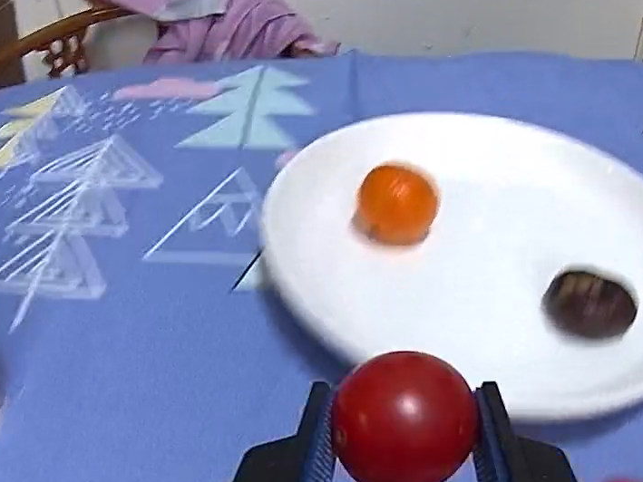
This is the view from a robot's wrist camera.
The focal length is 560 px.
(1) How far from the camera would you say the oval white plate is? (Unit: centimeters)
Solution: 36.8
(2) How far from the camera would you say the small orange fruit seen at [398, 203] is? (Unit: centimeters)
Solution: 29.9
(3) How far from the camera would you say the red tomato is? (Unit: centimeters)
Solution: 10.5
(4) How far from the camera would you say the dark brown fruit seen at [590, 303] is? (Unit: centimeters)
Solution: 26.8
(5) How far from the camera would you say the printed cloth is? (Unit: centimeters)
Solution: 23.1
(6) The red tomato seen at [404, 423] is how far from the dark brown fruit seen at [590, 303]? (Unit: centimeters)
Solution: 18.8
